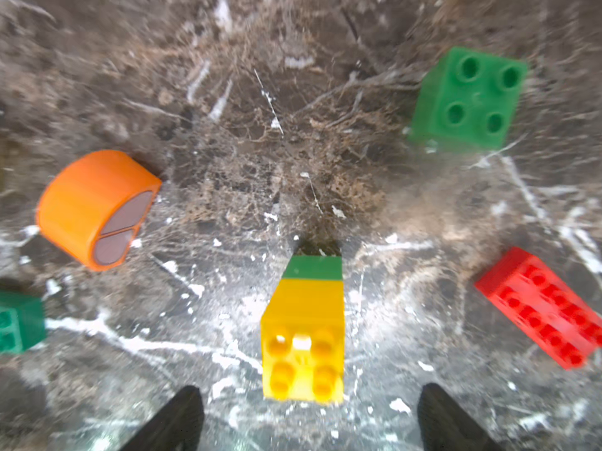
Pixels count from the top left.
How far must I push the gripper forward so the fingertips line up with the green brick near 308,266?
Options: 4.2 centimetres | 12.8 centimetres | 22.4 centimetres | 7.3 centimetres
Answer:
7.3 centimetres
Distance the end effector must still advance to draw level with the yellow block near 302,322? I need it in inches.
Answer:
0.7 inches
